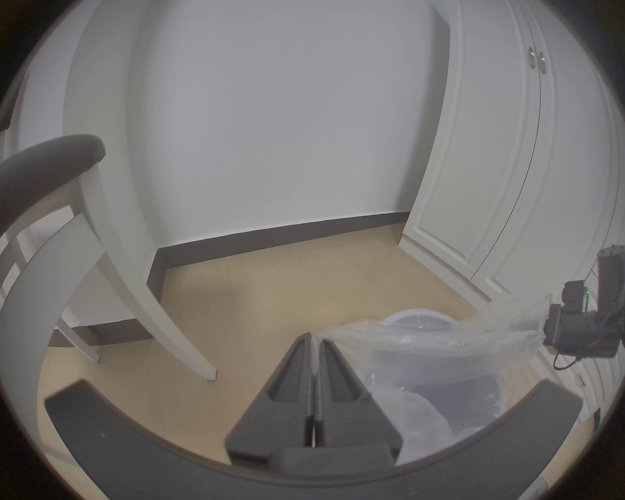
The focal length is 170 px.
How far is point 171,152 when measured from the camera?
34.3 cm

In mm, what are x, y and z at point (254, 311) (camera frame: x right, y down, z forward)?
(-165, 172, 450)

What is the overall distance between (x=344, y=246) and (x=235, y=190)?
20.70 inches

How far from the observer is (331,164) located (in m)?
0.63

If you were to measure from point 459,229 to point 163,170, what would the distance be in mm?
1059

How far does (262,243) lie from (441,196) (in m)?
0.78

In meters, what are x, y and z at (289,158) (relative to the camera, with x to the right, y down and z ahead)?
(-0.077, -0.320, 0.537)

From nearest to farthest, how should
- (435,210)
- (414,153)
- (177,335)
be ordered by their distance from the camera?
(177,335)
(435,210)
(414,153)

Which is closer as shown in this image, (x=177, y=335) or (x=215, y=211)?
(x=177, y=335)

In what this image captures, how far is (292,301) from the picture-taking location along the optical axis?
1.628 ft

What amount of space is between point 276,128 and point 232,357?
2.149 ft

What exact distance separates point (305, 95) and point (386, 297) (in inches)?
29.03

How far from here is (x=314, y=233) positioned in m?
0.78

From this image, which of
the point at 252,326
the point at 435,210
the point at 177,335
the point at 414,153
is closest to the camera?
the point at 177,335

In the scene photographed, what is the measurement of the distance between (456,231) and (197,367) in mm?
924

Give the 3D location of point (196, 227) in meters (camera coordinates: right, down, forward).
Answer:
(-0.393, -0.080, 0.501)

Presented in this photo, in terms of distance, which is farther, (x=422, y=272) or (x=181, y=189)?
(x=422, y=272)

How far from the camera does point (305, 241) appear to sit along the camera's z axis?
776mm

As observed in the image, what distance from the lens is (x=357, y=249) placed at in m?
0.78

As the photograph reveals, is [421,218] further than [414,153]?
No

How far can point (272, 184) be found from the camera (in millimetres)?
562

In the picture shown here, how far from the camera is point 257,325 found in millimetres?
416

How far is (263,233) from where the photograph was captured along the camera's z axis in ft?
2.13
